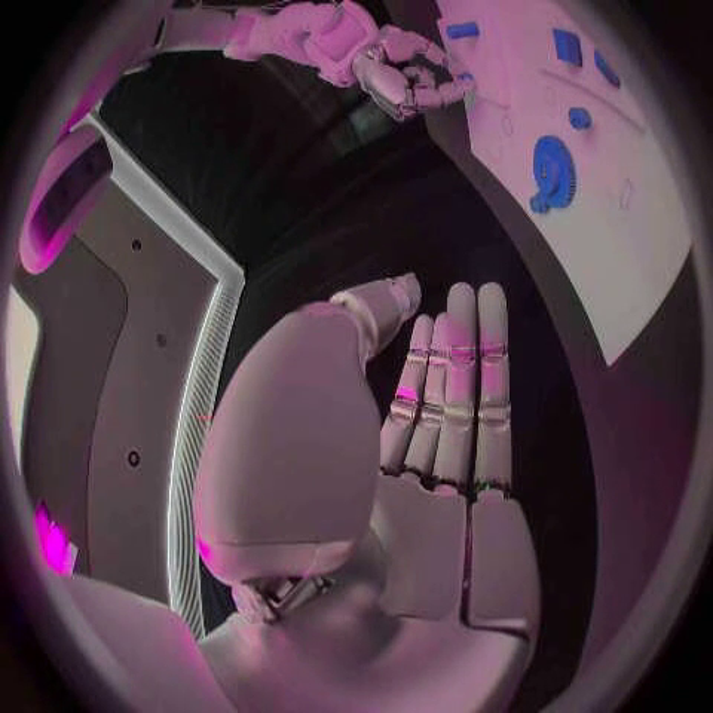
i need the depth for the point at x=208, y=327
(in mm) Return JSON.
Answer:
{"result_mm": 1441}
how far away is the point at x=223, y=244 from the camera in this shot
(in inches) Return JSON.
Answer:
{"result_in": 59.4}
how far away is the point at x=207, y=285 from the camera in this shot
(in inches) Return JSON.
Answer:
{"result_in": 56.1}
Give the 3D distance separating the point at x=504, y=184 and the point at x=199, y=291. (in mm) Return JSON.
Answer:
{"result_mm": 1987}
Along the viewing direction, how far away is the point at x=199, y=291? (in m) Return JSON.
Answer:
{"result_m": 1.381}
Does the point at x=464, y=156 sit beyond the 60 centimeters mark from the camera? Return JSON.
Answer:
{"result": false}
